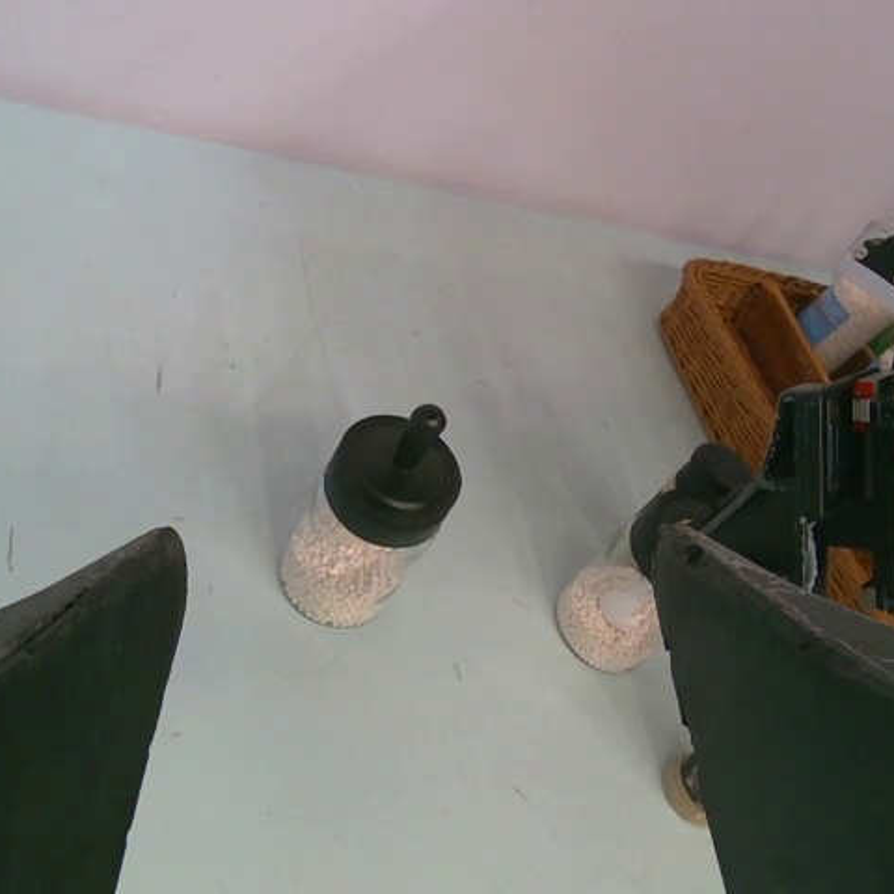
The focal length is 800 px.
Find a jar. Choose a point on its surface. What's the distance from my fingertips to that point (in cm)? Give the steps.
Where the fingertips would meet: pixel (418, 546), depth ≈ 14.9 cm
Jar: pixel (386, 492), depth ≈ 35.8 cm
Forward = object depth - fingertip depth = 35.8 - 14.9 = 20.9 cm
Right of the fingertips ≈ -1.6 cm
Down from the fingertips ≈ 0.1 cm
Total distance = sqrt(forward^2 + right^2 + down^2) = sqrt(20.9^2 + (-1.6)^2 + 0.1^2) = 21.0 cm
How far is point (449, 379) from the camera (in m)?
0.590
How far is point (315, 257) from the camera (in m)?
0.616
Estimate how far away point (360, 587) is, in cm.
40.6
